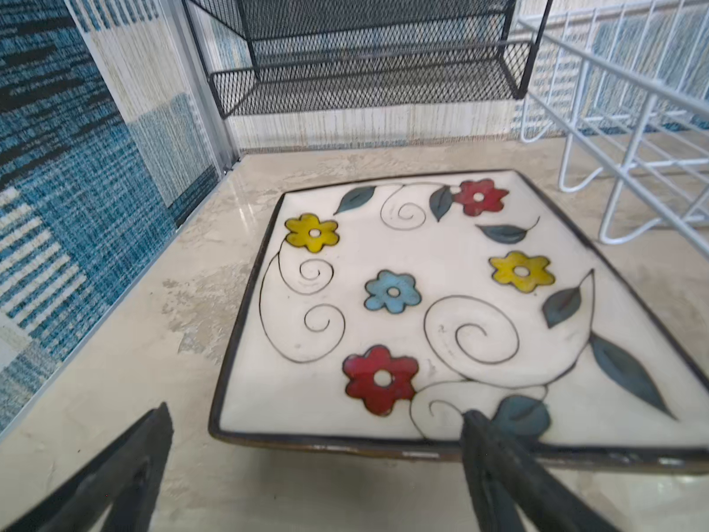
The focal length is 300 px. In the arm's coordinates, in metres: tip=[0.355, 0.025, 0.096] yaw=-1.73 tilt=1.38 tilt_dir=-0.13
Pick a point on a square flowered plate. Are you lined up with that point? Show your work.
Square flowered plate: at (435, 299)
Going straight down, the gripper lands at: (335, 509)
Error right in the image ≈ 0.070 m
Error up in the image ≈ 0.084 m
Image right, in the arm's axes = (cos(yaw), sin(yaw)) = (cos(-1.73), sin(-1.73)) = (-0.159, -0.987)
Image up, in the arm's axes = (-sin(yaw), cos(yaw)) = (0.987, -0.159)
Move = error right × image right + error up × image up = 0.070 × (-0.159, -0.987) + 0.084 × (0.987, -0.159) = (0.072, -0.082) m
Goal = tip + move = (0.355, 0.025) + (0.072, -0.082) = (0.427, -0.057) m
Length of the move = √(0.072² + (-0.082)²) = 0.109 m
Lined up (within 0.02 m)? 0.109 ≥ 0.02, so no
